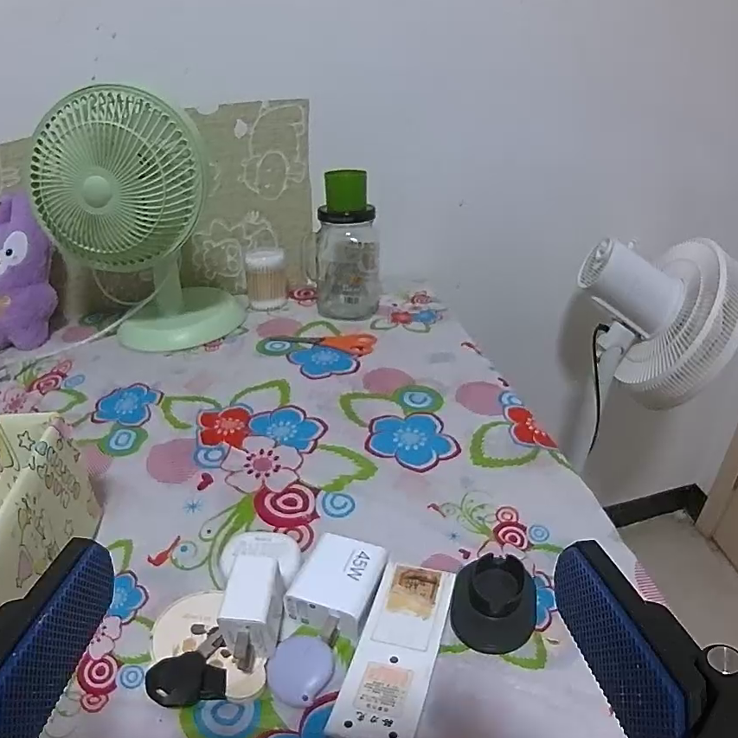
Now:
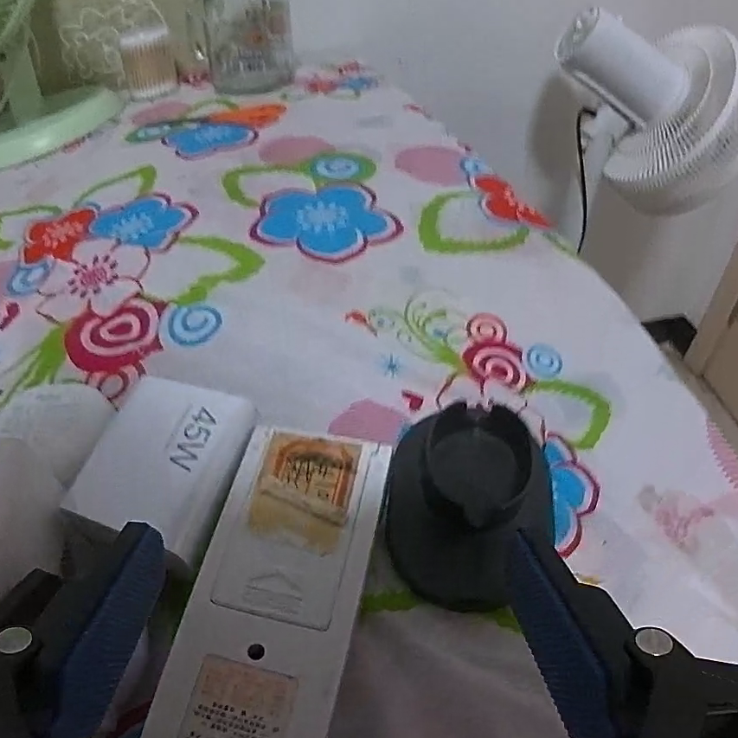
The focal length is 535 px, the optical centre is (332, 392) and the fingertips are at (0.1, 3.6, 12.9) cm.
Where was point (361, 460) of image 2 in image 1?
[441, 580]
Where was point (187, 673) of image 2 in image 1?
[359, 670]
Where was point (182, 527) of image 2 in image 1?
[356, 606]
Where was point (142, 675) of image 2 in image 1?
[326, 680]
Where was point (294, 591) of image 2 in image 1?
[410, 634]
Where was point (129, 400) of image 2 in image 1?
[318, 544]
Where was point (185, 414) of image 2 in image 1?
[352, 554]
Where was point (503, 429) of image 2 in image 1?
[512, 568]
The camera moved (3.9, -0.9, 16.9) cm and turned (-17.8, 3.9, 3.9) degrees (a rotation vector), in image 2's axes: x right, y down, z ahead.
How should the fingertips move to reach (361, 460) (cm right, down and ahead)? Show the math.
Match in image 1: (441, 580)
Lens distortion: too large to triangulate
Depth by eye: about 15.5 cm
Right of the camera = (x - centre x) * depth / focal length = (361 - 332) * 15.5 / 535 = 0.8 cm
Down from the camera = (y - centre y) * depth / focal length = (460 - 392) * 15.5 / 535 = 2.0 cm
Offset = (right, down, depth) - fingertips = (0.8, 2.0, 15.5) - (0.1, 3.6, 12.9) = (0.7, -1.6, 2.6) cm
Between the fingers? no
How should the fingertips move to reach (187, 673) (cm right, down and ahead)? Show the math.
Match in image 1: (359, 670)
Lens distortion: too large to triangulate
Depth by eye: about 11.6 cm
Right of the camera: about -3.6 cm
Down from the camera: about 7.0 cm
Offset = (right, down, depth) - fingertips = (-3.6, 7.0, 11.6) - (0.1, 3.6, 12.9) = (-3.7, 3.4, -1.3) cm
Between the fingers? no
